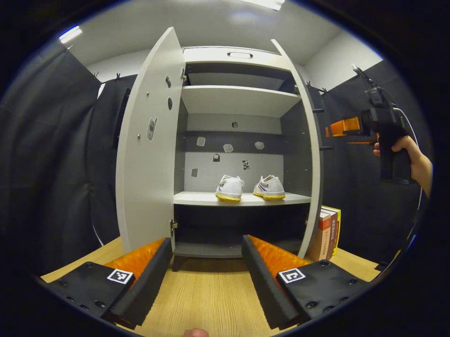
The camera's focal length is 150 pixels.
From where the picture was taken, the shoe at (228, 191) is about 16.4 inches away.
Measured across, the shoe at (228, 191) comes to 2.8 inches.
